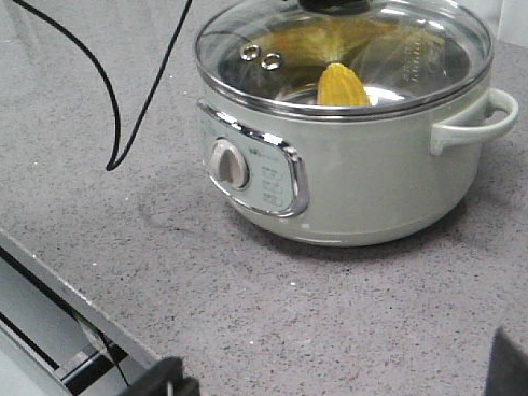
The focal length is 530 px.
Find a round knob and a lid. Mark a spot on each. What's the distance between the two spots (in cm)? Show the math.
Round knob: pixel (227, 164), depth ≈ 39.6 cm
Lid: pixel (412, 54), depth ≈ 51.1 cm
Difference in the image plane ≈ 19.8 cm
Depth difference = 51.1 - 39.6 = 11.5 cm
Straight-line distance = √(difference in the image plane² + depth difference²) = √(19.8² + 11.5²) = 22.9 cm
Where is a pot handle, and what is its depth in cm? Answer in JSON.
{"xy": [445, 135], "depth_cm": 36.6}
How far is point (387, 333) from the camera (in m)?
0.389
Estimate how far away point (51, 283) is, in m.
0.457
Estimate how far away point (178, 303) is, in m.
0.415
